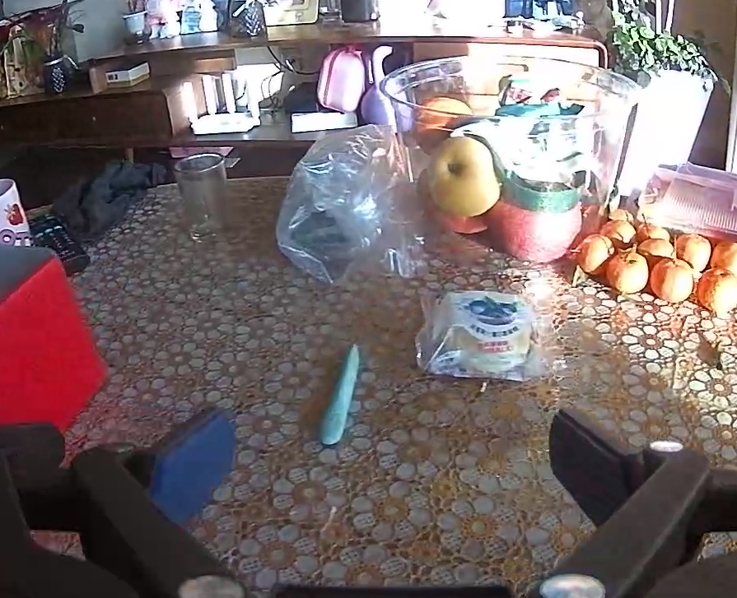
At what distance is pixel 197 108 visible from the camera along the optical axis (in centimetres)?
201.7

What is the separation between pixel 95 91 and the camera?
1935 mm

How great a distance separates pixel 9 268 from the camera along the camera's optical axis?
398mm

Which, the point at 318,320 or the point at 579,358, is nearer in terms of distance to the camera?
the point at 579,358

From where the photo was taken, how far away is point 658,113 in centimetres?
143.8

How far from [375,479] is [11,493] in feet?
0.926

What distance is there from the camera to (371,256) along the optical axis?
0.517 metres

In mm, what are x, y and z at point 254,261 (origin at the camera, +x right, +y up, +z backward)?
(-105, 34, -562)

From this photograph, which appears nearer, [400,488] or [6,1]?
[400,488]

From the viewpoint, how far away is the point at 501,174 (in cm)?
48.5

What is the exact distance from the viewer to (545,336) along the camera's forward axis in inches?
17.15

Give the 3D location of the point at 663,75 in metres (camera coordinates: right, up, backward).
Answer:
(0.747, 0.566, -1.359)

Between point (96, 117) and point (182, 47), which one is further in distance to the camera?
point (96, 117)

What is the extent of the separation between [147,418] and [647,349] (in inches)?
13.98

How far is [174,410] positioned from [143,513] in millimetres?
348

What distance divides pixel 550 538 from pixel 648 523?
0.251m

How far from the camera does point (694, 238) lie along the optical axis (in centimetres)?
47.8

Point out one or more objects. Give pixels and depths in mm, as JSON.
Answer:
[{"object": "pen", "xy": [342, 394], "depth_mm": 392}, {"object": "wrapped packet", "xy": [482, 336], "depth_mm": 383}]
